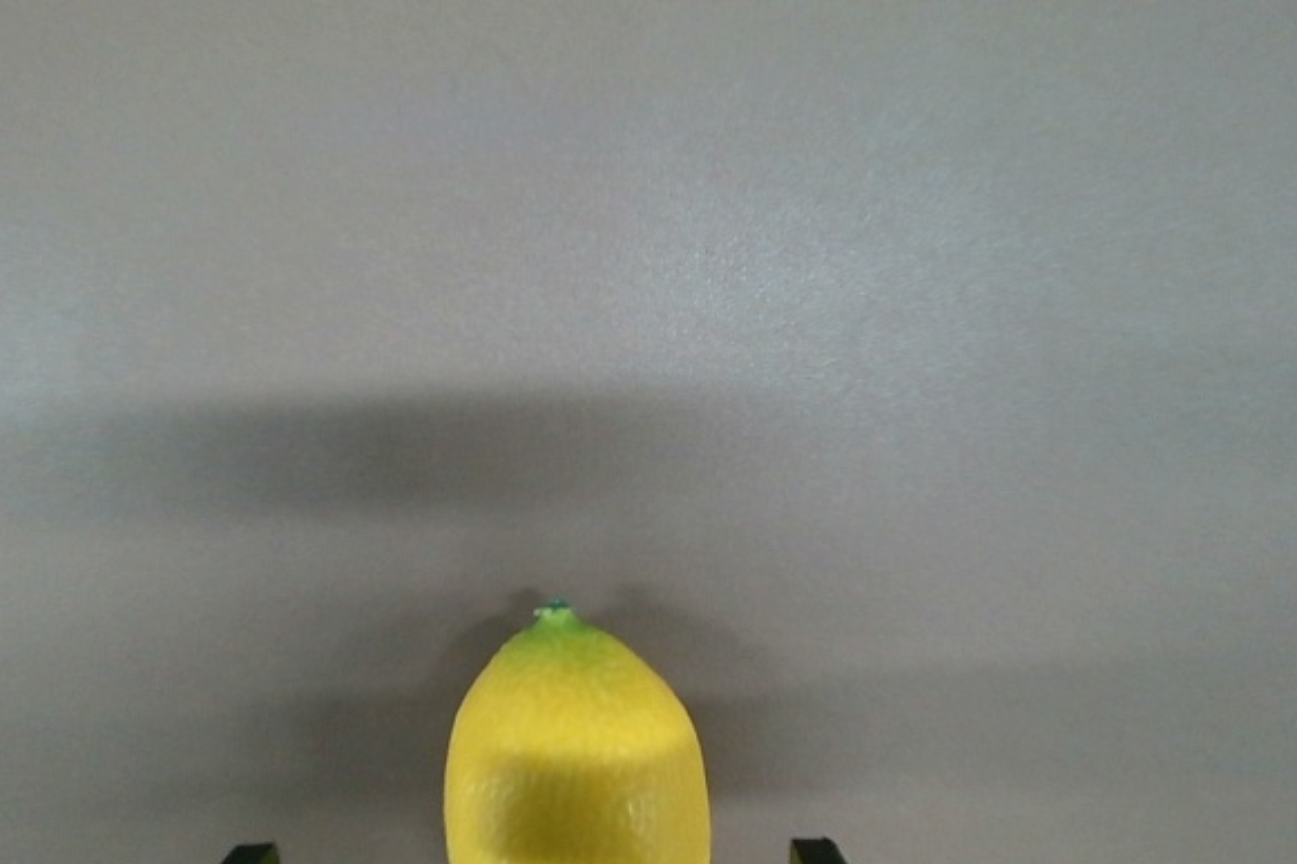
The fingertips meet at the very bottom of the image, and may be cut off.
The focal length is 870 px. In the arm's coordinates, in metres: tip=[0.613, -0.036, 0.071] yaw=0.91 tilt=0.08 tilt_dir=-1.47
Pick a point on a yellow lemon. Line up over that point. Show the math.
Yellow lemon: pixel (577, 804)
Where the gripper would land: (546, 814)
Error right in the picture ≈ 0.006 m
Error up in the picture ≈ 0.002 m
Picture right, in the arm's axes = (cos(yaw), sin(yaw)) = (cos(0.91), sin(0.91)) = (0.614, 0.790)
Picture up, in the arm's axes = (-sin(yaw), cos(yaw)) = (-0.790, 0.614)
Move = error right × picture right + error up × picture up = 0.006 × (0.614, 0.790) + 0.002 × (-0.790, 0.614) = (0.002, 0.006) m
New position = tip + move = (0.613, -0.036) + (0.002, 0.006) = (0.615, -0.030) m
Distance to move = √(0.002² + 0.006²) = 0.006 m
Already lined up (within 0.02 m)? 0.006 < 0.02, so yes
